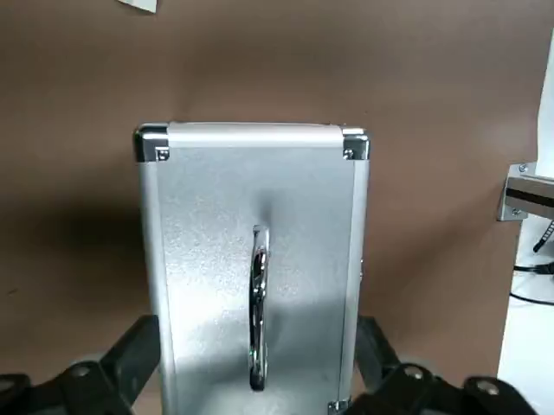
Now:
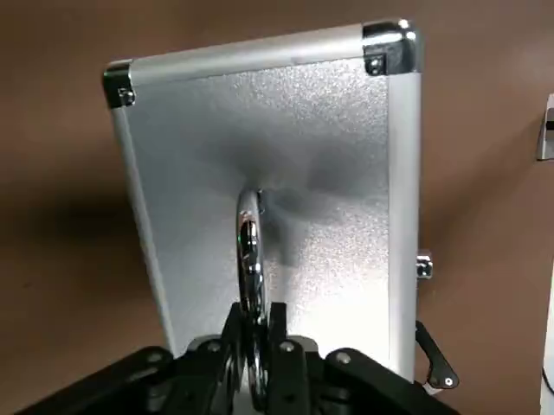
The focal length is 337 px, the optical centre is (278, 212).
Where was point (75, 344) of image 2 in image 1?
[53, 351]
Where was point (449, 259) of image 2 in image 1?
[413, 303]
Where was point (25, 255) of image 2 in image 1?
[17, 263]
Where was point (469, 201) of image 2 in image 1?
[435, 251]
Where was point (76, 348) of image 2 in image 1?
[53, 355]
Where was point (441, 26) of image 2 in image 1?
[421, 97]
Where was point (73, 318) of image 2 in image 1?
[54, 326]
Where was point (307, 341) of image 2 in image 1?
moved
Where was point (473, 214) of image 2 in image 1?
[437, 264]
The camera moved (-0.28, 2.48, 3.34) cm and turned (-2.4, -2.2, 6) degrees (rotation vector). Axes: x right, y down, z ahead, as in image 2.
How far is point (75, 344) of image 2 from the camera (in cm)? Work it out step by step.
In image 1: (53, 351)
Lens distortion: small
With the camera's turn undone = (53, 351) rotated by (2.4, 2.2, -6) degrees = (89, 353)
Shift in x = 89 - 75 = 14 px
Pixels from centre = 89 - 278 = -189 px
Depth = (focal length * move right - pixels from centre * move ahead) / shift = (337 * (-0.28) - (-189) * 3.34) / 14 = (-94.36 - (-631.26)) / 14 = 536.9 / 14 = 38.4 cm
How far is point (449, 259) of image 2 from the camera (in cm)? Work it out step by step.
In image 1: (413, 303)
Lens distortion: small
With the camera's turn undone = (413, 303) rotated by (2.4, 2.2, -6) degrees = (435, 274)
Shift in y = 274 - 259 = 15 px
Pixels from centre = 274 - 212 = 62 px
Depth = (focal length * move down - pixels from centre * move ahead) / shift = (337 * 2.48 - 62 * 3.34) / 15 = (835.76 - 207.08) / 15 = 628.68 / 15 = 41.9 cm
